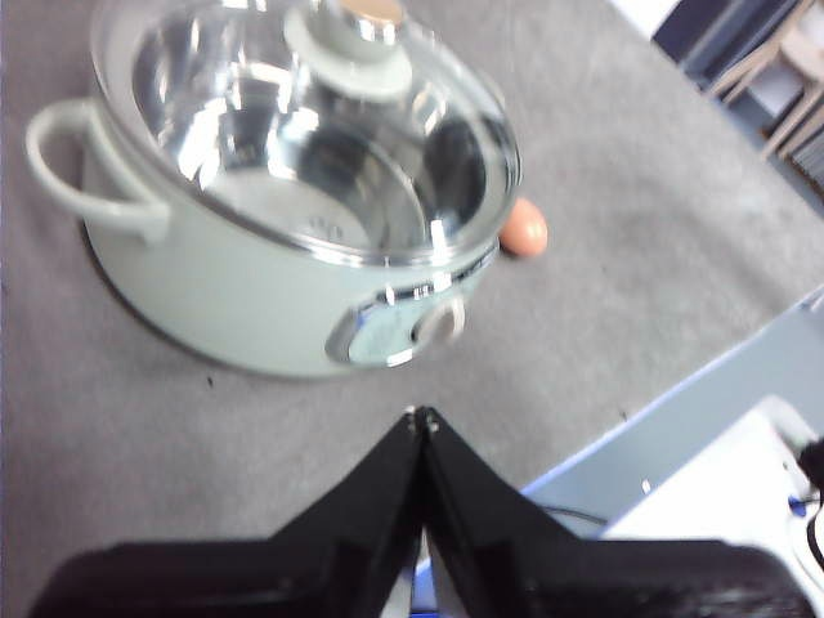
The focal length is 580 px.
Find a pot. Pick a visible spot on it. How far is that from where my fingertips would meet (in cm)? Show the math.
Where the fingertips would meet: at (421, 427), depth ≈ 13.3 cm
Pot: at (243, 271), depth ≈ 27.1 cm
Forward = object depth - fingertip depth = 27.1 - 13.3 = 13.8 cm
Right of the fingertips ≈ -8.2 cm
Down from the fingertips ≈ -4.5 cm
Total distance = √(forward² + right² + down²) = √(13.8² + (-8.2)² + (-4.5)²) = 16.7 cm
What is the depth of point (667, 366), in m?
0.543
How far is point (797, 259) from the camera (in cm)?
77.3
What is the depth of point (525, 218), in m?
0.520
